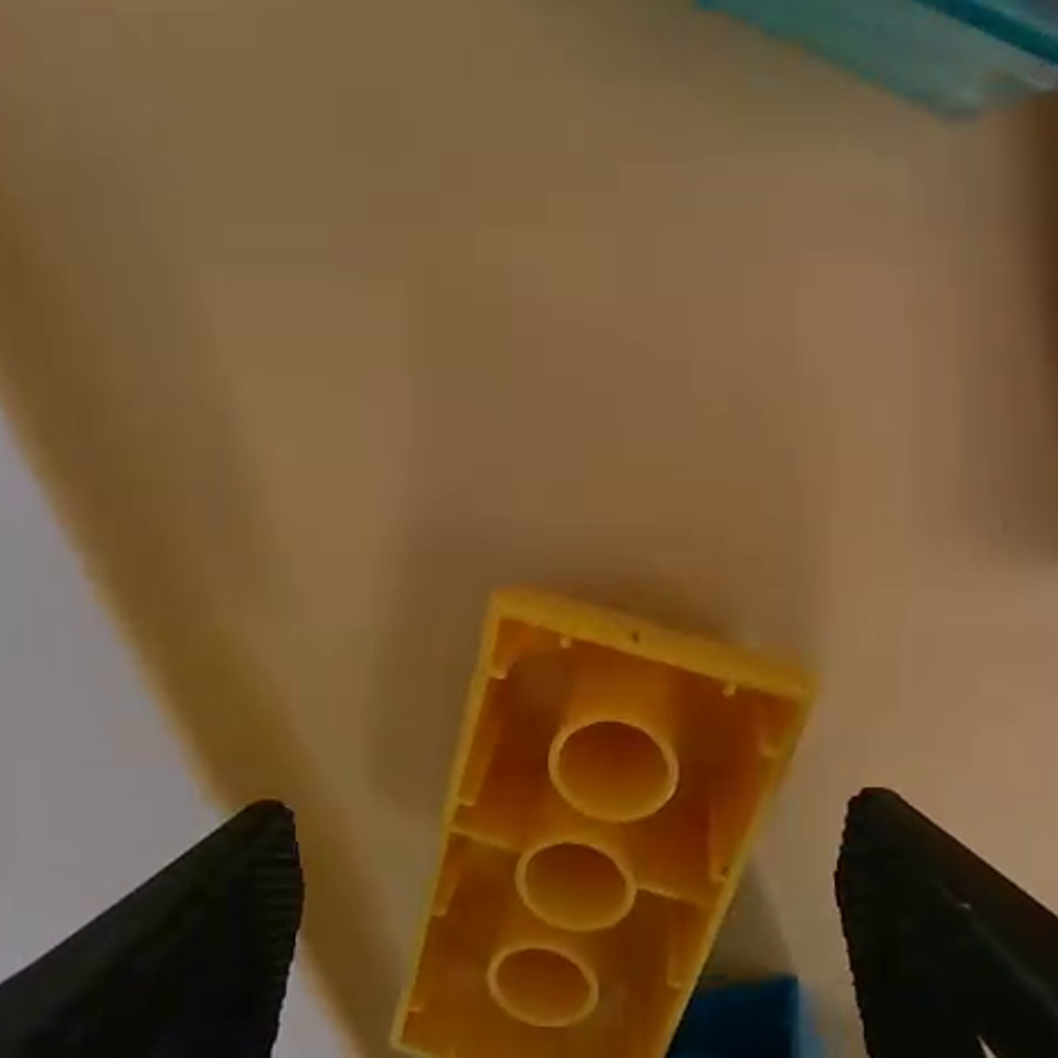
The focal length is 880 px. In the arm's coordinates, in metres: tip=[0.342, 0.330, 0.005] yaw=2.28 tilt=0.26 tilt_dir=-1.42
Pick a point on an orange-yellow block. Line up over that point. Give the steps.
Orange-yellow block: pixel (607, 826)
Spot straight below the gripper: (572, 844)
Gap right in the image ≈ 0.003 m
Gap up in the image ≈ 0.001 m
Image right, in the arm's axes = (cos(yaw), sin(yaw)) = (cos(2.28), sin(2.28)) = (-0.651, 0.759)
Image up, in the arm's axes = (-sin(yaw), cos(yaw)) = (-0.759, -0.651)
Move = gap right × image right + gap up × image up = 0.003 × (-0.651, 0.759) + 0.001 × (-0.759, -0.651) = (-0.003, 0.002) m
New position = tip + move = (0.342, 0.330) + (-0.003, 0.002) = (0.339, 0.332) m
Distance to move = √((-0.003)² + 0.002²) = 0.004 m
Lined up before the move (within 0.02 m)? 0.004 < 0.02, so yes
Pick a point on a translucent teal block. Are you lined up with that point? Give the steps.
Translucent teal block: pixel (932, 21)
Spot straight below the gripper: (572, 844)
Gap right in the image ≈ 0.028 m
Gap up in the image ≈ 0.077 m
Image right, in the arm's axes = (cos(yaw), sin(yaw)) = (cos(2.28), sin(2.28)) = (-0.651, 0.759)
Image up, in the arm's axes = (-sin(yaw), cos(yaw)) = (-0.759, -0.651)
Move = gap right × image right + gap up × image up = 0.028 × (-0.651, 0.759) + 0.077 × (-0.759, -0.651) = (-0.077, -0.029) m
New position = tip + move = (0.342, 0.330) + (-0.077, -0.029) = (0.265, 0.301) m
Distance to move = √((-0.077)² + (-0.029)²) = 0.082 m
Lined up (within 0.02 m)? 0.082 ≥ 0.02, so no
